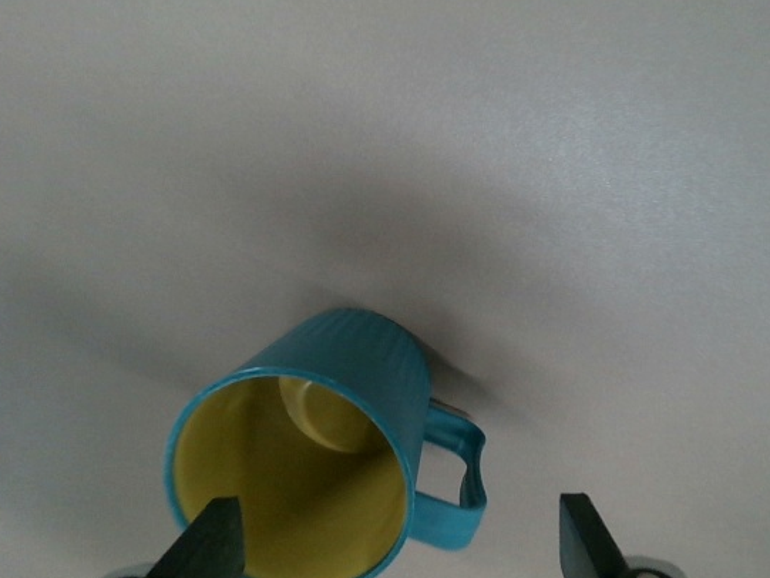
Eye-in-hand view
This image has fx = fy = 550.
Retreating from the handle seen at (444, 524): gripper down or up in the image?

Up.

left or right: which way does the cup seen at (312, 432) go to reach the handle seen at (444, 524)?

Right.

